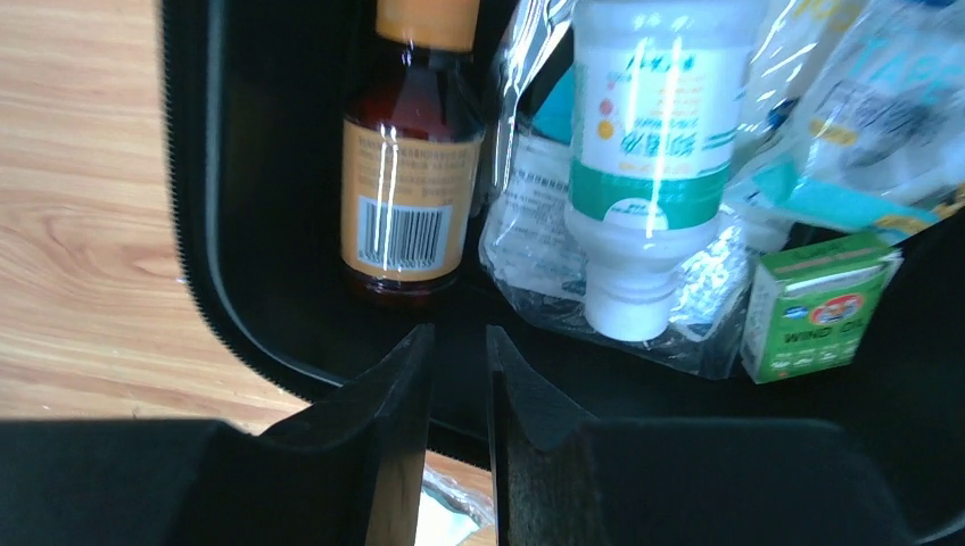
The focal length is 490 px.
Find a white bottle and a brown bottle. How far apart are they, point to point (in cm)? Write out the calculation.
White bottle: pixel (661, 56), depth ≈ 10.7 cm
Brown bottle: pixel (413, 124), depth ≈ 13.6 cm
Gap in the image plane ≈ 5.8 cm
Depth gap = 13.6 - 10.7 = 2.9 cm
Distance = √(gap in the image plane² + depth gap²) = √(5.8² + 2.9²) = 6.5 cm
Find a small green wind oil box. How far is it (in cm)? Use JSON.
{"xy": [822, 281], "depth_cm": 14.7}
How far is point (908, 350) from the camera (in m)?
0.159
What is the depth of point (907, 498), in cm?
14.2
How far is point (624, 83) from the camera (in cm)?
11.2
